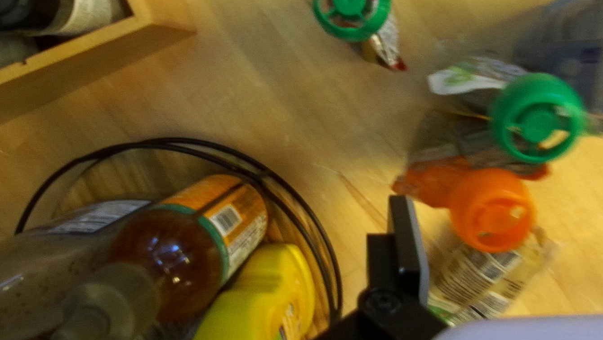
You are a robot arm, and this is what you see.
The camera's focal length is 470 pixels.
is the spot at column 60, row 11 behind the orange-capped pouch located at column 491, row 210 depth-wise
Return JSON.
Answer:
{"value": true}
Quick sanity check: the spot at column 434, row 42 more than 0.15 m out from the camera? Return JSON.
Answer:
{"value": true}
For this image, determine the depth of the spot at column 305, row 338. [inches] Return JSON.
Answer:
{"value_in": 13.5}
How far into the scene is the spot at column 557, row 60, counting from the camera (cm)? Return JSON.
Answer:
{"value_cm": 24.3}
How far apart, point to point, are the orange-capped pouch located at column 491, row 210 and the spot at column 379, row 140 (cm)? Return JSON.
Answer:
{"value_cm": 16.7}
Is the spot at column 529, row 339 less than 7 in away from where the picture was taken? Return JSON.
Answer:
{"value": true}
